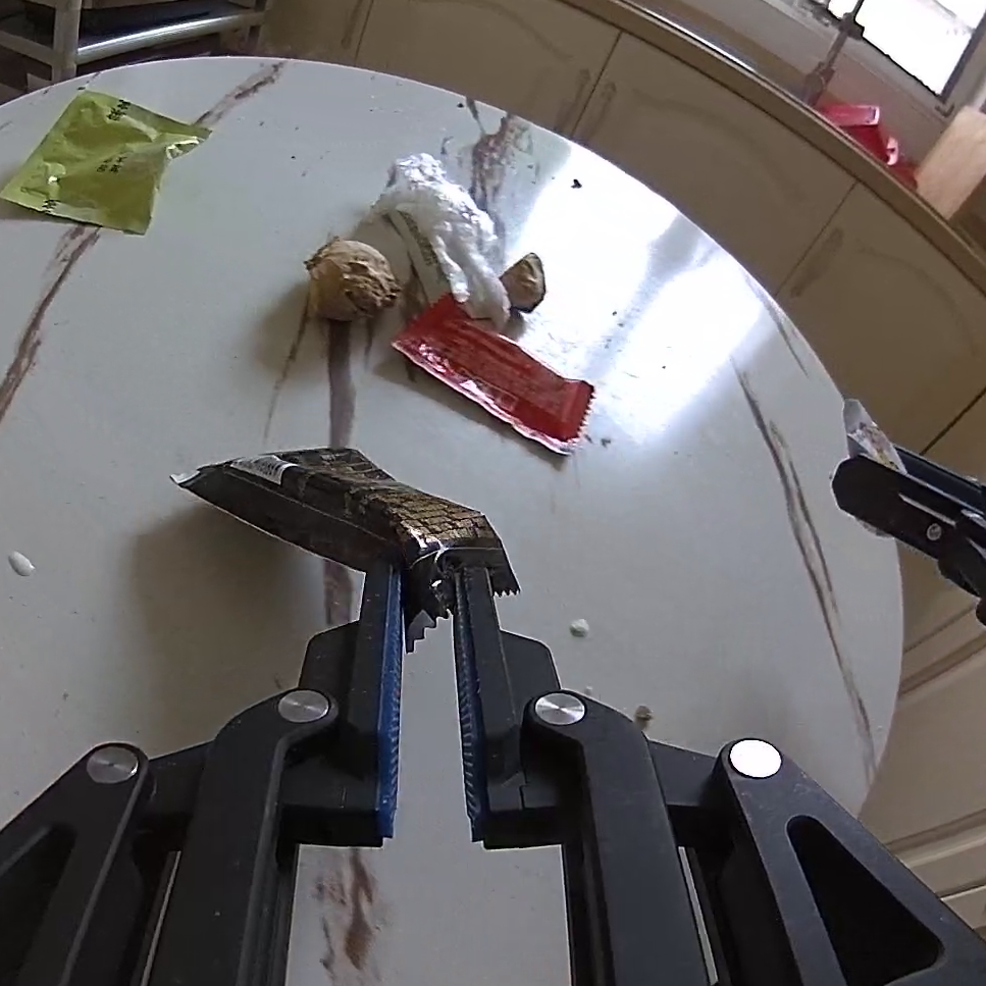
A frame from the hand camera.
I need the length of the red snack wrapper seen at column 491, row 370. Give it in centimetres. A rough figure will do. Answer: My estimate is 8cm.
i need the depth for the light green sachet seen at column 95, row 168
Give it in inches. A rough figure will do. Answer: About 10in from the camera.
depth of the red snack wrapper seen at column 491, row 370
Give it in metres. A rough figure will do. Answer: Roughly 0.26m from the viewpoint.
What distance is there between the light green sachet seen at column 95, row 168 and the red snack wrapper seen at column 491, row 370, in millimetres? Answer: Roughly 210mm.
